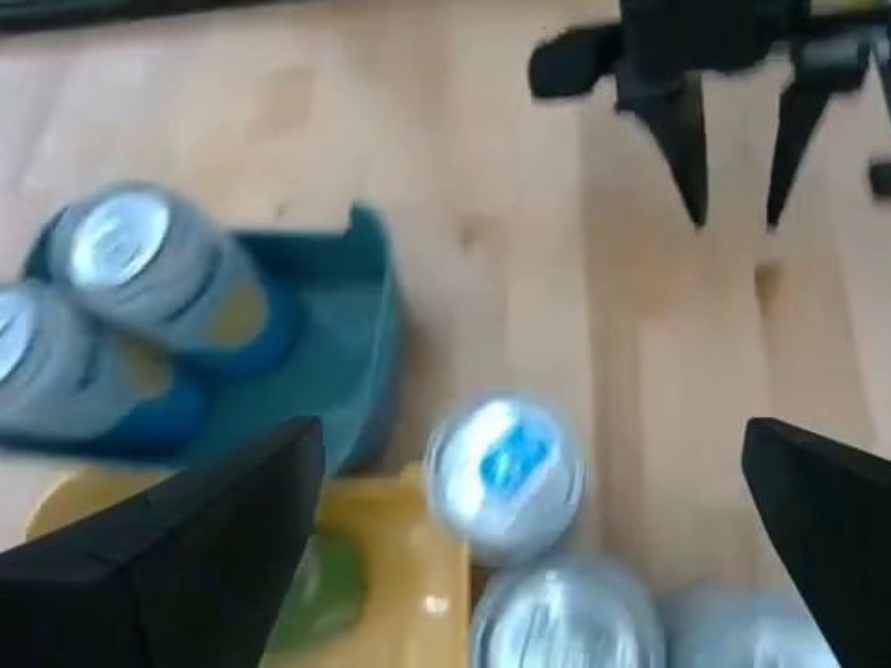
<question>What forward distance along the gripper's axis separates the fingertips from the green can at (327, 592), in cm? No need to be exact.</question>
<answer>I'd say 12cm.</answer>
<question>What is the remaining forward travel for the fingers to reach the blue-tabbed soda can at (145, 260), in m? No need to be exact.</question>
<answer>The blue-tabbed soda can at (145, 260) is 0.17m ahead.</answer>
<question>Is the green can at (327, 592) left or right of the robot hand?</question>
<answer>Left, as far as I can tell.</answer>
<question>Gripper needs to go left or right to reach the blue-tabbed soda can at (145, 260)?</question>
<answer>Confirmed: left.</answer>
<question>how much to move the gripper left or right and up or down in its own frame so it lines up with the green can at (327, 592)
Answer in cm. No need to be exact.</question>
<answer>You'd move 9cm to the left and 15cm down.</answer>
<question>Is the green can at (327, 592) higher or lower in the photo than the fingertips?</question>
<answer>In the photo, the green can at (327, 592) appears lower than the fingertips.</answer>
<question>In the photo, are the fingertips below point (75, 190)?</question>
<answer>Yes.</answer>
